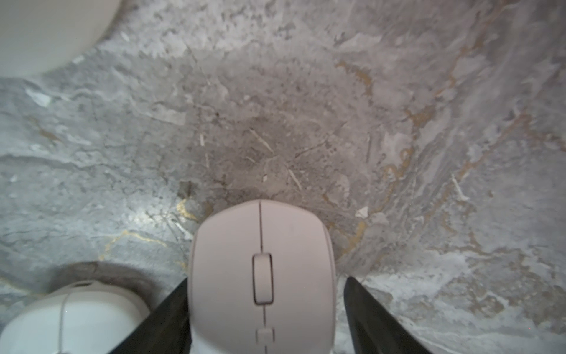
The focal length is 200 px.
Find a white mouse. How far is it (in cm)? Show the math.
Position in the image: (262, 279)
Edge pixels: (189, 277), (335, 277)
Apparent size = 335 - 189 = 146 px
Physical size: about 5.3 cm
Distance from the camera = focal length * physical size / apparent size = 200 * 5.3 / 146 = 7.3 cm
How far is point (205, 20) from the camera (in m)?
0.065
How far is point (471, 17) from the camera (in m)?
0.070
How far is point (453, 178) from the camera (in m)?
0.091
